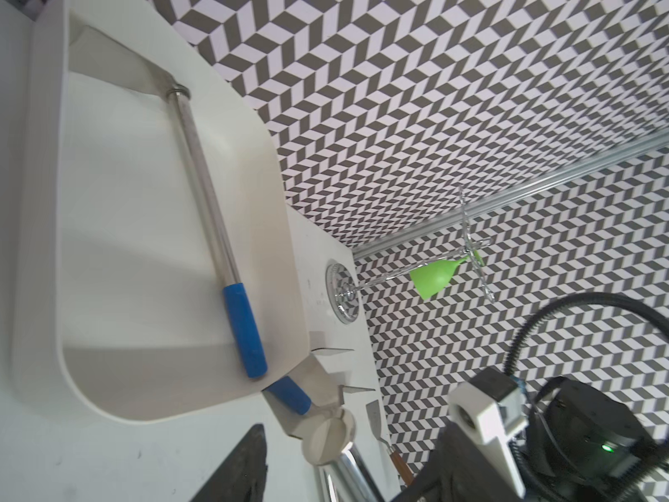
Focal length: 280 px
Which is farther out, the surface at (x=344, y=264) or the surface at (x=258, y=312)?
the surface at (x=344, y=264)
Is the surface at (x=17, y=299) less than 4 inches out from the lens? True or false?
false
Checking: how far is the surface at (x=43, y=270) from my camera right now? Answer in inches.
approximately 6.9 inches
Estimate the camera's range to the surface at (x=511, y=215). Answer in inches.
approximately 32.2 inches
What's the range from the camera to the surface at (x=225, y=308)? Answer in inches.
approximately 14.8 inches
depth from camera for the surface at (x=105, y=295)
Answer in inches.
approximately 9.9 inches
